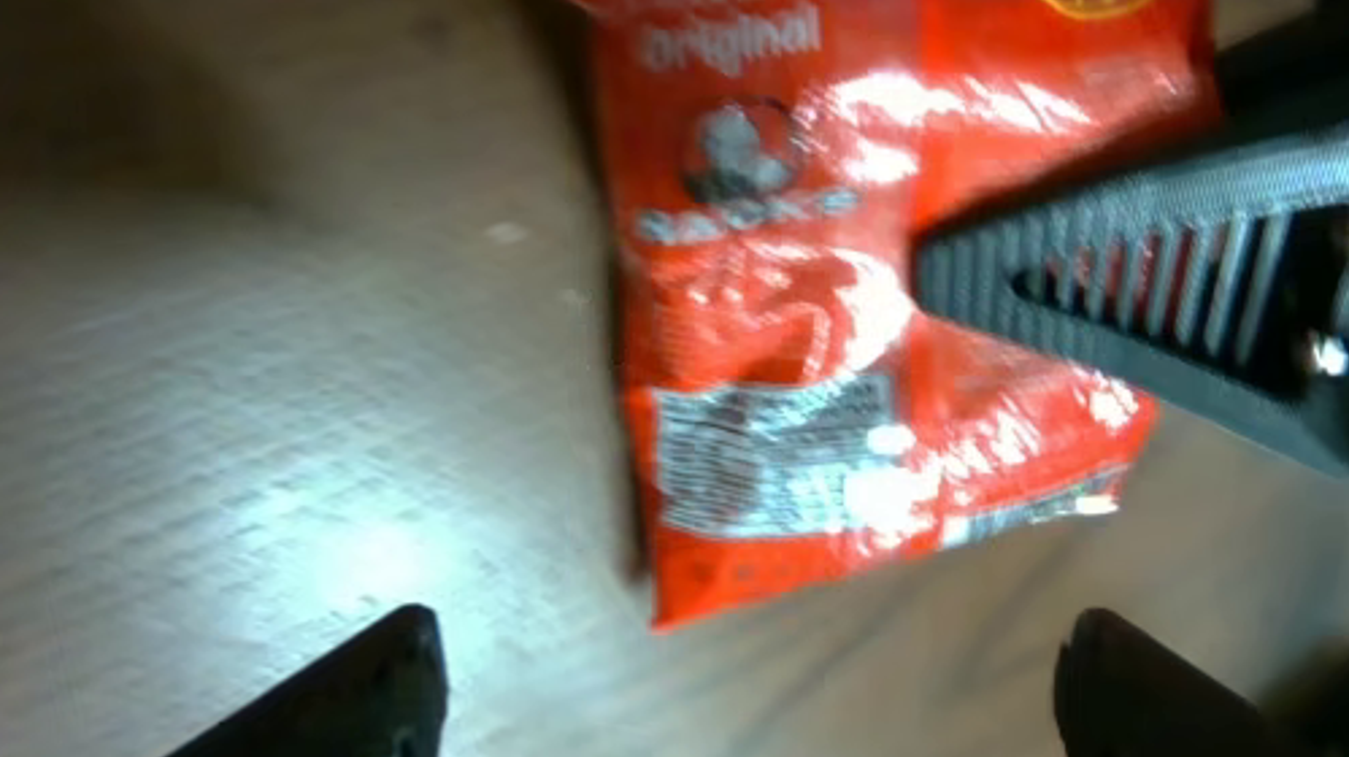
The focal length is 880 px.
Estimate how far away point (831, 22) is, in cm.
12.8
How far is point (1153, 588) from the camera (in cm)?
30.9
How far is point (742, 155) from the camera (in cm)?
13.6
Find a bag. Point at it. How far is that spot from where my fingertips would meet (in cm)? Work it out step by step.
Where the fingertips would meet: pixel (736, 654), depth ≈ 9.5 cm
Bag: pixel (890, 28), depth ≈ 12.9 cm
Ahead = object depth − fingertip depth = 12.9 − 9.5 = 3.4 cm
Right of the fingertips ≈ 2.2 cm
Down from the fingertips ≈ -8.0 cm
Distance = √(ahead² + right² + down²) = √(3.4² + 2.2² + (-8.0)²) = 9.0 cm
